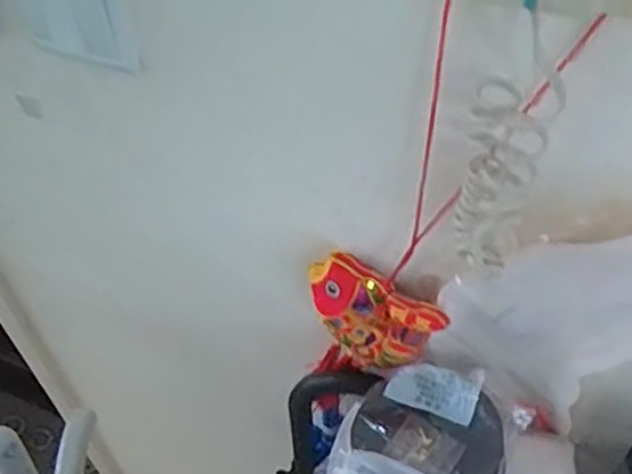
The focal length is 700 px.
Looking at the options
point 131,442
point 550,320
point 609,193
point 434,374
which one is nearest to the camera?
point 609,193

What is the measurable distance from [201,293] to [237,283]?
0.212 ft

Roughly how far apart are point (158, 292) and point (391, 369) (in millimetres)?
593

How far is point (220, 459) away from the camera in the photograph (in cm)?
125.6

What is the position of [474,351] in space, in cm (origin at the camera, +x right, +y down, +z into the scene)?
(11.0, 8.0, 49.7)

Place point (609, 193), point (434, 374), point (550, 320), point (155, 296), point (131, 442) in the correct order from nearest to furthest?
point (609, 193), point (550, 320), point (434, 374), point (155, 296), point (131, 442)

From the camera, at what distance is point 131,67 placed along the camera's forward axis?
452 mm

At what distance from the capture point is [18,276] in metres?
0.837

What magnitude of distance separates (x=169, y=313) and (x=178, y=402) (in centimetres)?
19.6

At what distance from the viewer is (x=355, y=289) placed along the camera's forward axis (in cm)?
46.9

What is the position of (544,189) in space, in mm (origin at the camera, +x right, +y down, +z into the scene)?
(110, -22, 350)

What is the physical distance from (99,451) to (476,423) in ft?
2.941

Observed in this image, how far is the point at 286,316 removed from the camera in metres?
1.189

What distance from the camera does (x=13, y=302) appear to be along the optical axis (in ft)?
2.815

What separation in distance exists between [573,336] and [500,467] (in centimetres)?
9.3

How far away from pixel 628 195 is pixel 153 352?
85.5cm

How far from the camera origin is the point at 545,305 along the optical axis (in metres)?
0.420

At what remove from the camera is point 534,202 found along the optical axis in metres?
0.350

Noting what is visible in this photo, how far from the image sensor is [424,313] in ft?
1.496

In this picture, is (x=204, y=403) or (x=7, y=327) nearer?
(x=7, y=327)

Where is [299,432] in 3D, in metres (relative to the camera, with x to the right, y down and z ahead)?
(-0.014, 0.168, 0.598)

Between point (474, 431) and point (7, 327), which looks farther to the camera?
point (7, 327)

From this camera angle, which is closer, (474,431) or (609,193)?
(609,193)
